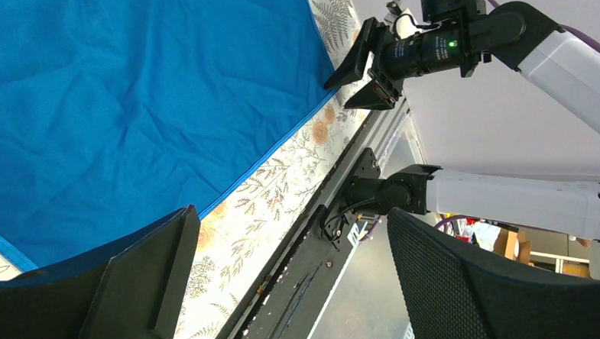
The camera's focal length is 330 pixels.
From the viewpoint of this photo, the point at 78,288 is 7 centimeters away.
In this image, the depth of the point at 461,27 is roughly 41 centimeters.
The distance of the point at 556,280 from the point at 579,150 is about 79 centimeters.
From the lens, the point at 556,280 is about 6 centimeters away.
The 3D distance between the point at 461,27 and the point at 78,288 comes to 47 centimeters.
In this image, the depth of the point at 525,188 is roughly 41 centimeters.
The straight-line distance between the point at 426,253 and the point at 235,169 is 33 centimeters.
